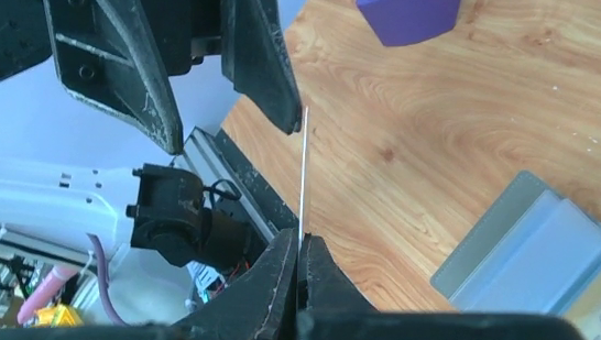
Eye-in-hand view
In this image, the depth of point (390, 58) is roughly 53.2 centimetres.
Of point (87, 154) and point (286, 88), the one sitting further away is point (87, 154).
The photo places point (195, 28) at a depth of 23.2 centimetres.
